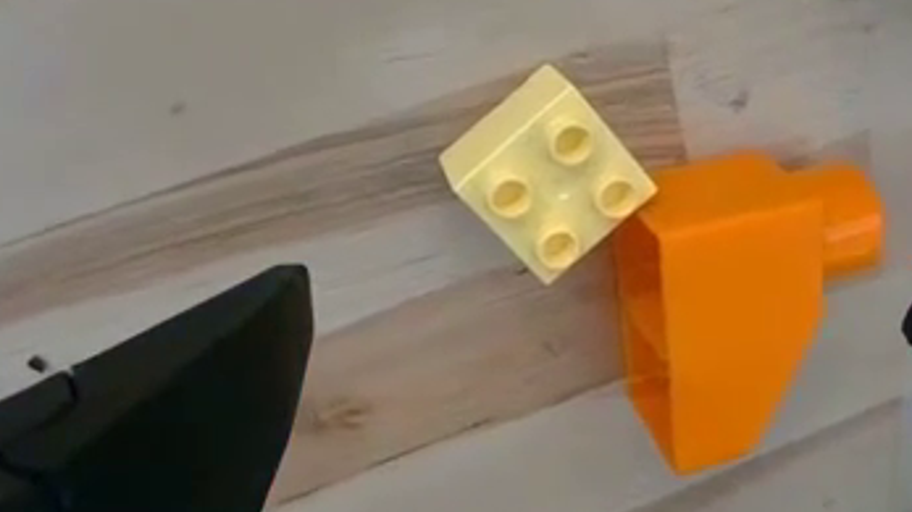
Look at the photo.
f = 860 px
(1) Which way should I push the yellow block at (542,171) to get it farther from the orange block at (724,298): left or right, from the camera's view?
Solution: left
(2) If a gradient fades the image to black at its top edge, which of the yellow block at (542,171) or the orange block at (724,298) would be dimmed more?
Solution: the yellow block
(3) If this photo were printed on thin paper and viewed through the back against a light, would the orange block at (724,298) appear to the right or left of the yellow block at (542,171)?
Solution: left
